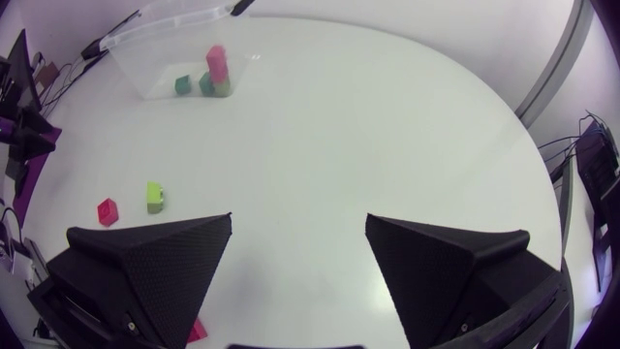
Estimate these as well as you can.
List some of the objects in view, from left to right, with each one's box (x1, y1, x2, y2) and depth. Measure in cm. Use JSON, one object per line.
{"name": "clear plastic bin", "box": [100, 0, 256, 99], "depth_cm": 27.1}
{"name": "yellow-green block", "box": [146, 181, 164, 213], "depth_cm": 24.5}
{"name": "teal green block", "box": [175, 75, 192, 95], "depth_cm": 35.5}
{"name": "red block", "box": [187, 318, 207, 343], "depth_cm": 16.9}
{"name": "teal green block", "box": [199, 73, 215, 97], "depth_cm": 36.1}
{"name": "pink block", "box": [206, 45, 229, 83], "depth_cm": 29.6}
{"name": "teal green block", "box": [213, 77, 231, 97], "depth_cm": 36.2}

